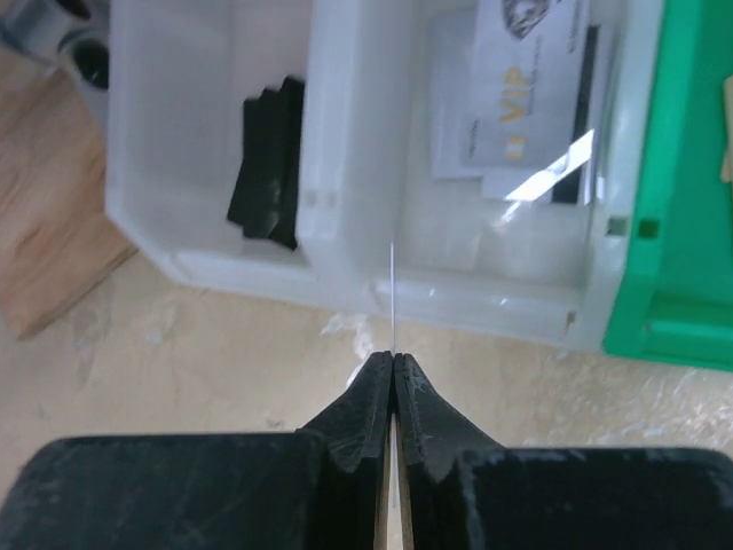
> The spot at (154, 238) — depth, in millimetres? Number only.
274
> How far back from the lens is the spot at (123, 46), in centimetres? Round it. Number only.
24
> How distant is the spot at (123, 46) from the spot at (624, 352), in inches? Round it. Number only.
11
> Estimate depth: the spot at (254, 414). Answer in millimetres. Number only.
333
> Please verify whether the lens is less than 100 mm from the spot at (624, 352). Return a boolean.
false
